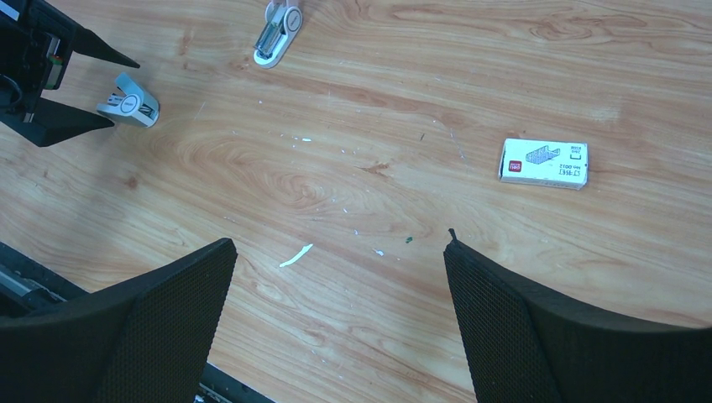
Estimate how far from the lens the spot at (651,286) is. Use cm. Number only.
23.5

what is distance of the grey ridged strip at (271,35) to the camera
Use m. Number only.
0.358

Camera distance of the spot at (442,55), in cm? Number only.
32.0

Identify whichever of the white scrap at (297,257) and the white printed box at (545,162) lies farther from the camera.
white scrap

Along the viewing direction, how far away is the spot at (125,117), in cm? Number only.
37.4

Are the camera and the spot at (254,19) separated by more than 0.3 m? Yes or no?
Yes.

